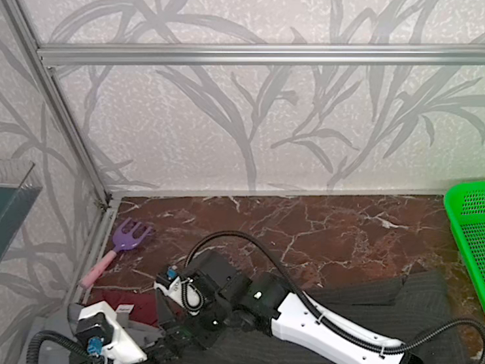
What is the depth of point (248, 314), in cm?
67.6
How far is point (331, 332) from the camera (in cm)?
64.7
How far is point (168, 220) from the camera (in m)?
1.20
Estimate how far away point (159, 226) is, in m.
1.19
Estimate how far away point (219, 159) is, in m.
1.21
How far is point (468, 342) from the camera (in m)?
0.98
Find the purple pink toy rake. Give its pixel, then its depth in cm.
(125, 239), 114.7 cm
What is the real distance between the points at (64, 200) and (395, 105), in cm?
79.6
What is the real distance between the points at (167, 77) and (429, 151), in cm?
64.1
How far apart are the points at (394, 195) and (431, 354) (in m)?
0.67
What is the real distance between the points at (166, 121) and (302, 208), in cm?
38.5
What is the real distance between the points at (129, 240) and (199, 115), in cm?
33.7
